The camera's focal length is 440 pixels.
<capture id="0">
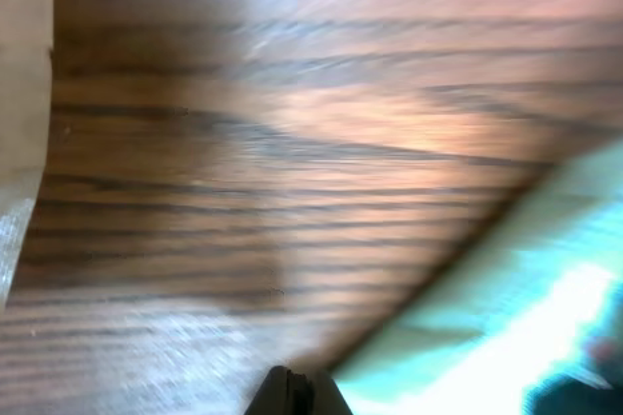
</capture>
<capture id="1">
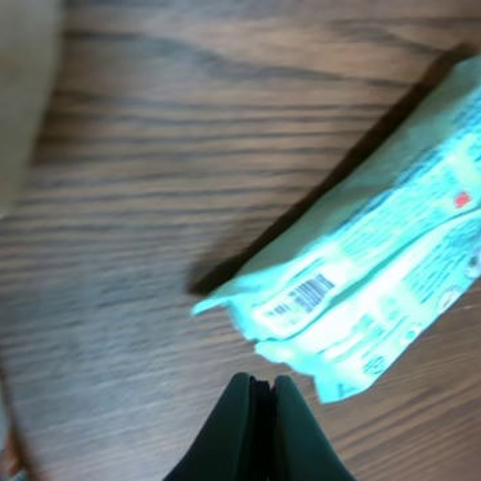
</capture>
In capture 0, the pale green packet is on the right.
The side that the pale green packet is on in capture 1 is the right.
